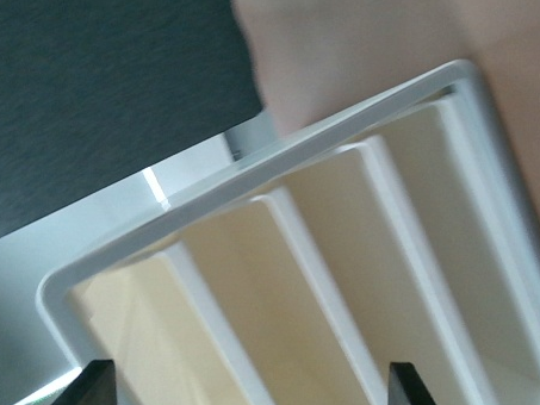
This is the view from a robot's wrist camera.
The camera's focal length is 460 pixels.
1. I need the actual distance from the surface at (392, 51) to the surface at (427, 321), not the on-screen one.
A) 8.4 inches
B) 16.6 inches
A
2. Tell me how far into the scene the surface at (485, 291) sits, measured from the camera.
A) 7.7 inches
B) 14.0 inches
B
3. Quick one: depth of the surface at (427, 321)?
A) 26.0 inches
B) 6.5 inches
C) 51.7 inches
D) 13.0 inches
D
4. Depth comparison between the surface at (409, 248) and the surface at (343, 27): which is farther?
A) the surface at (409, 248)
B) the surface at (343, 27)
B
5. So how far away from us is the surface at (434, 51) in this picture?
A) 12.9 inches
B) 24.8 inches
A
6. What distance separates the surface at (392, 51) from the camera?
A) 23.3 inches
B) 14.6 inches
B
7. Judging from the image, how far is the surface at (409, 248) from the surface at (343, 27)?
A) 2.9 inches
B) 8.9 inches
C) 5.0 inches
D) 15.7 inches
B
